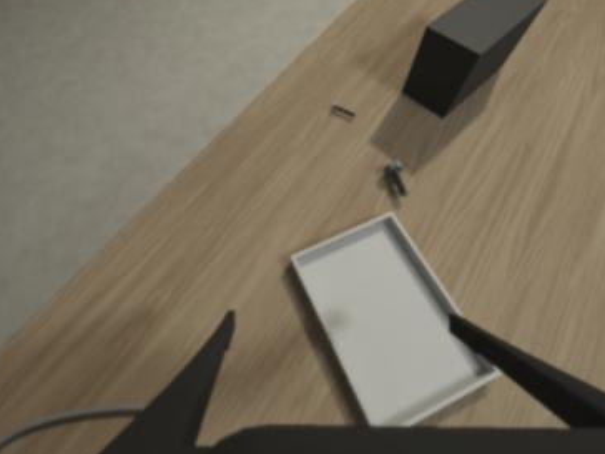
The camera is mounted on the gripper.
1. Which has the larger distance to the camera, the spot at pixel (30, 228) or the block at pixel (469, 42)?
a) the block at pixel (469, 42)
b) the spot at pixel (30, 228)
b)
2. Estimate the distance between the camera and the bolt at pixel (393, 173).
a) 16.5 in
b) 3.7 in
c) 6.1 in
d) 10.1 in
d)
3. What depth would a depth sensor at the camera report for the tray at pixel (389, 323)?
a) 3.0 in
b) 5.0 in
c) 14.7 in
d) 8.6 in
d)
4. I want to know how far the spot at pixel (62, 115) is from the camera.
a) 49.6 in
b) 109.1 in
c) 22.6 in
a)
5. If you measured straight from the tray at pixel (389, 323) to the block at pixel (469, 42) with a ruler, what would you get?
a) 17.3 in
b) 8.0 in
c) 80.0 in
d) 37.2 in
b)
